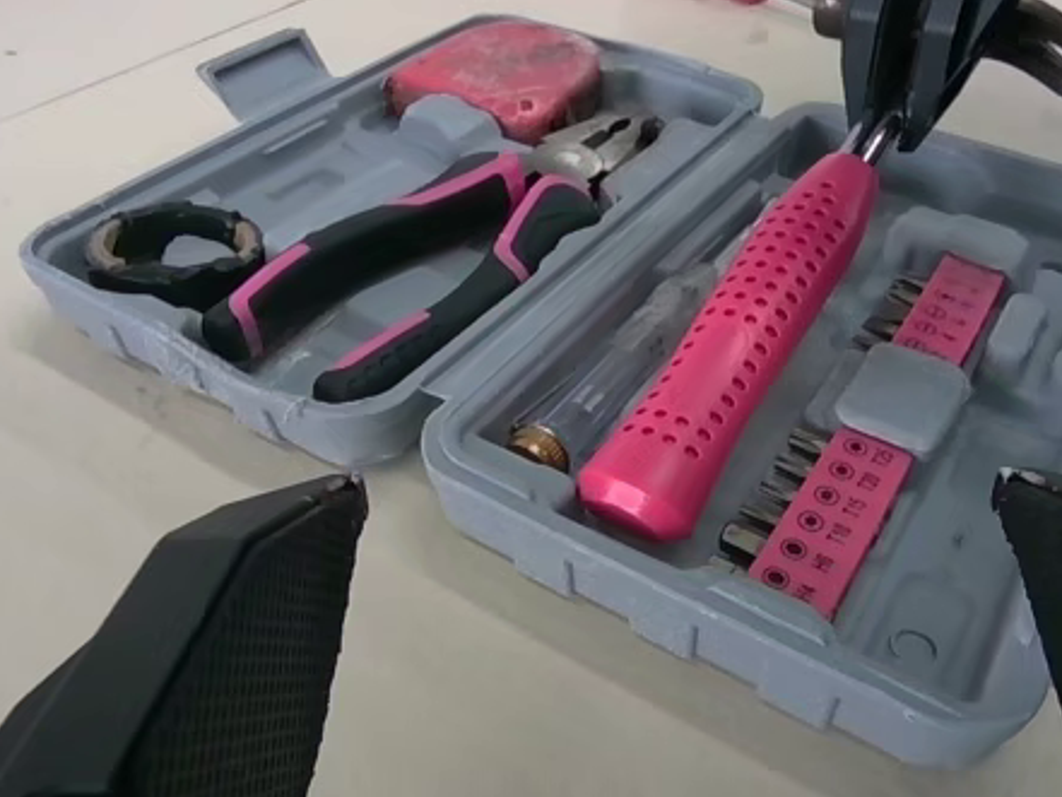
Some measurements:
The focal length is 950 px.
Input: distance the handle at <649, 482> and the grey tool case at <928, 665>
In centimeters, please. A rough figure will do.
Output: Best guess: 6 centimeters.
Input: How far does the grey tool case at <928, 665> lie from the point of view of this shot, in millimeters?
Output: It's about 161 millimeters away.
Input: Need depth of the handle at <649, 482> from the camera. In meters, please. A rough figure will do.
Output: Maybe 0.17 meters.
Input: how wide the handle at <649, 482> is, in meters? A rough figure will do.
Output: Close to 0.02 meters.
